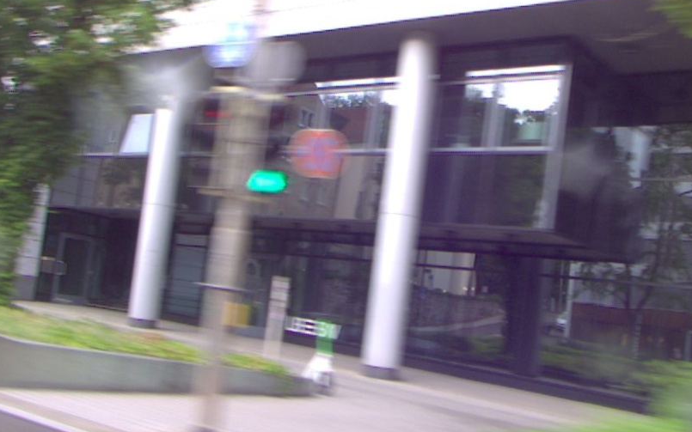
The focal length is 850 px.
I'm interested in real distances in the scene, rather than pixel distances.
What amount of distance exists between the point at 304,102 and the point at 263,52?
50.7 feet

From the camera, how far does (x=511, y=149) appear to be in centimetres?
1609

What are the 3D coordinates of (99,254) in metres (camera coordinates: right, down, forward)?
(-7.81, 1.24, 27.96)

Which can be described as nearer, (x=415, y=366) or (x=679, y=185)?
(x=679, y=185)

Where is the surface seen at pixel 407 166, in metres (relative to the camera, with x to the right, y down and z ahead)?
(1.23, -0.92, 16.48)

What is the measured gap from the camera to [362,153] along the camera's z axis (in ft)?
60.4

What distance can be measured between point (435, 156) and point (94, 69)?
676 centimetres

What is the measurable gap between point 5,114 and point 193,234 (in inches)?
434

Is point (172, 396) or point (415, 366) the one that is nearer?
point (172, 396)

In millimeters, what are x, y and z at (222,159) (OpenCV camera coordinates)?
(-1028, -453, 7364)

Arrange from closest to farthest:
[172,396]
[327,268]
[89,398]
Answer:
[89,398] < [172,396] < [327,268]

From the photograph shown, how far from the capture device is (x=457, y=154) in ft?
54.7

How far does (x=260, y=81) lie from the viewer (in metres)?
7.70

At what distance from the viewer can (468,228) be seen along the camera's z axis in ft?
54.2

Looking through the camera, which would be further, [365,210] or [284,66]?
[365,210]

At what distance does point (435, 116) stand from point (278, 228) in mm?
7011

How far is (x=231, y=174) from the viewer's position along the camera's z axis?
7.50 meters

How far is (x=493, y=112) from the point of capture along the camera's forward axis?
16.5 meters

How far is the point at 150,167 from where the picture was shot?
21.4 meters

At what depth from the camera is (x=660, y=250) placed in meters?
16.1

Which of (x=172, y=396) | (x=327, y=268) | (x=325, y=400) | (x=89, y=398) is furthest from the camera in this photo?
(x=327, y=268)

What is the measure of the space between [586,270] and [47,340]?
1124 centimetres

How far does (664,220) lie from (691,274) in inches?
44.6
